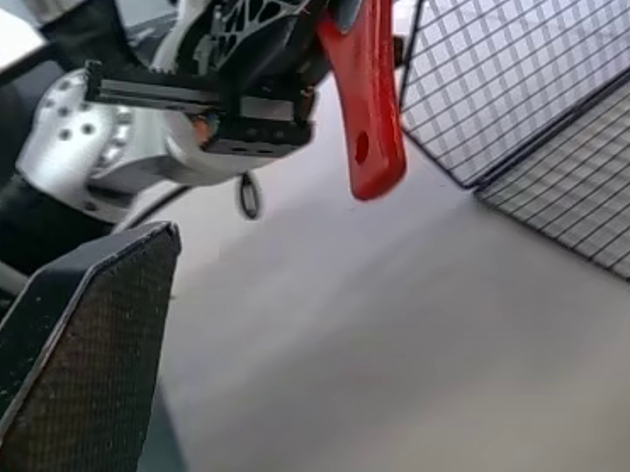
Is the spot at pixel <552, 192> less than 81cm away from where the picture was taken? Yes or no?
Yes.
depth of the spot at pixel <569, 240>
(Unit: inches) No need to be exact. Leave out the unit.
13
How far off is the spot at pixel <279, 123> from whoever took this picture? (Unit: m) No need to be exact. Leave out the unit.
0.24
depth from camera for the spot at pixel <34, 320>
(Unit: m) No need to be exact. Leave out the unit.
0.07
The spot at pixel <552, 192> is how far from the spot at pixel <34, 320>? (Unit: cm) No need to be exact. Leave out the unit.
34
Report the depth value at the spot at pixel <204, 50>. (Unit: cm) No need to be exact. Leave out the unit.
24
